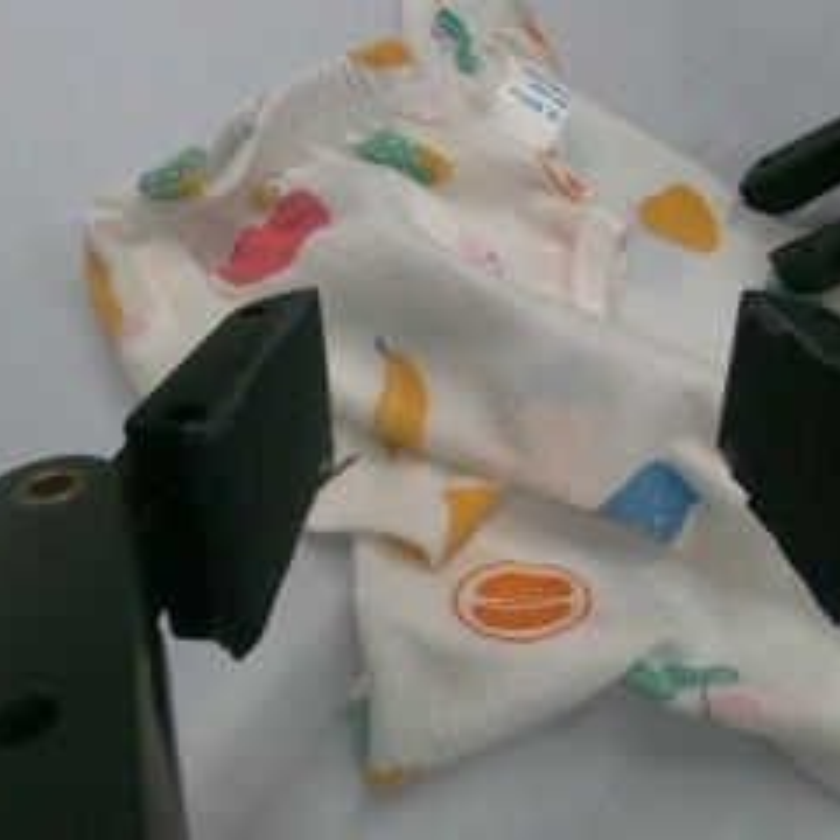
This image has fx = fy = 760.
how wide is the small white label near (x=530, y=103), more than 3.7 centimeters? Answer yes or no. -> No
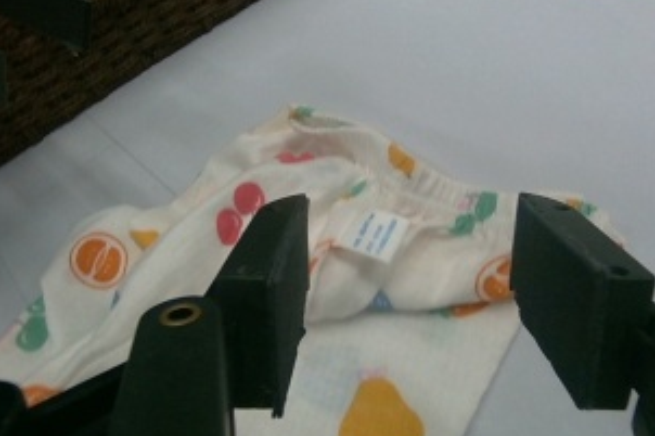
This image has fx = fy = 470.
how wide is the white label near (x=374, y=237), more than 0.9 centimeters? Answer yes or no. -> Yes
